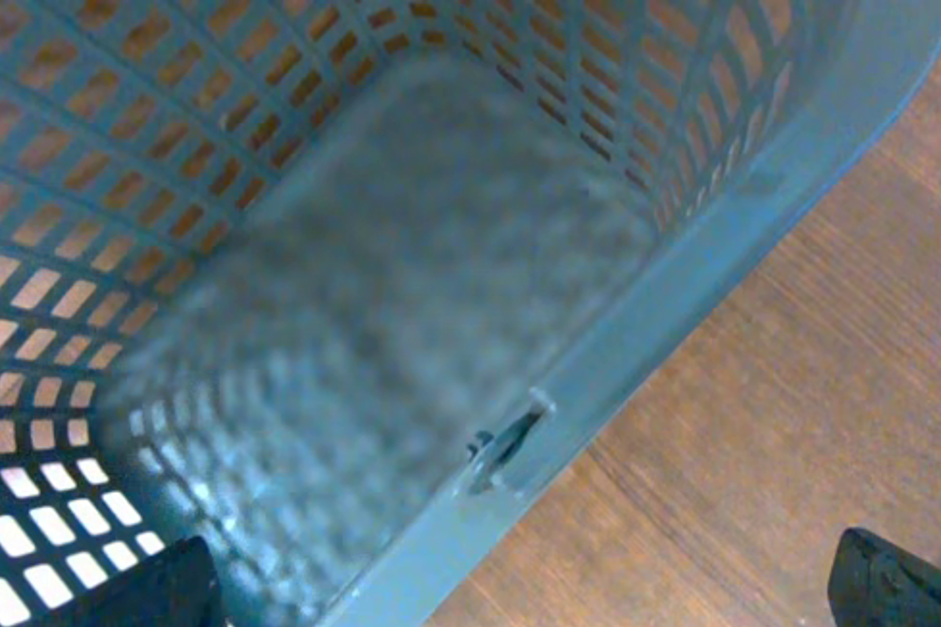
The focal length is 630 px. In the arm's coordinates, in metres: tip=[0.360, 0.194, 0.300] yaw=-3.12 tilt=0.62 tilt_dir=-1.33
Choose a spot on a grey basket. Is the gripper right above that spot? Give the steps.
Grey basket: pixel (118, 118)
Spot straight below the gripper: (602, 473)
Error right in the image ≈ -0.217 m
Error up in the image ≈ 0.169 m
Image right, in the arm's axes = (cos(yaw), sin(yaw)) = (cos(-3.12), sin(-3.12)) = (-1.000, -0.022)
Image up, in the arm's axes = (-sin(yaw), cos(yaw)) = (0.022, -1.000)
Move = error right * image right + error up * image up = -0.217 * (-1.000, -0.022) + 0.169 * (0.022, -1.000) = (0.221, -0.164) m
New position = tip + move = (0.360, 0.194) + (0.221, -0.164) = (0.581, 0.030) m
Length of the move = sqrt(0.221^2 + (-0.164)^2) = 0.275 m
Lined up (within 0.02 m)? 0.275 >= 0.02, so no
